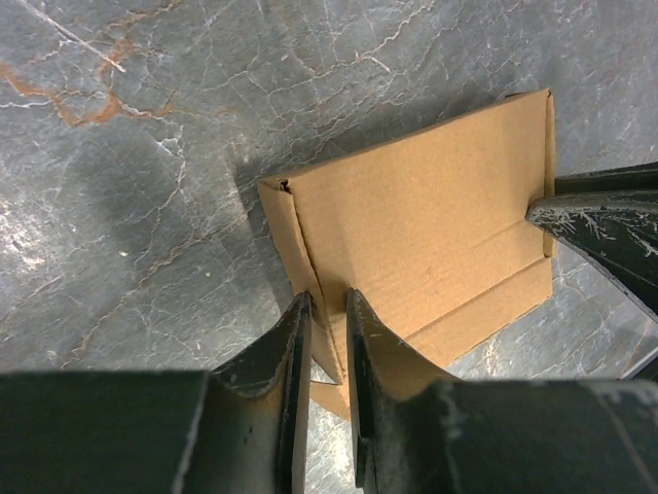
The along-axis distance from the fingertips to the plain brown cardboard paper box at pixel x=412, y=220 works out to 0.03 m.
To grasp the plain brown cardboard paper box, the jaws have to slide right.
